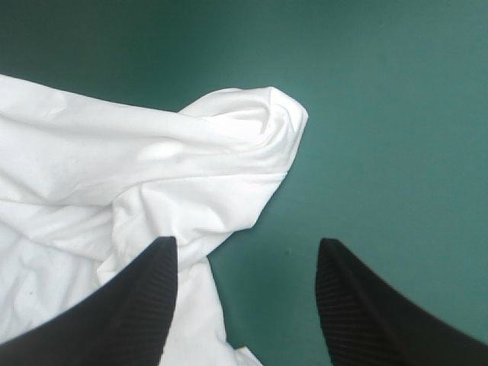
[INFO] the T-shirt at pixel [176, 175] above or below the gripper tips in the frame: Above
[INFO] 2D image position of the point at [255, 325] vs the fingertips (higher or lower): Lower
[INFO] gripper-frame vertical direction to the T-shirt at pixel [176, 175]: Down
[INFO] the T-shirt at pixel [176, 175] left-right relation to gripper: Left
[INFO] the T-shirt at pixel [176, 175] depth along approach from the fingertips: 186 mm
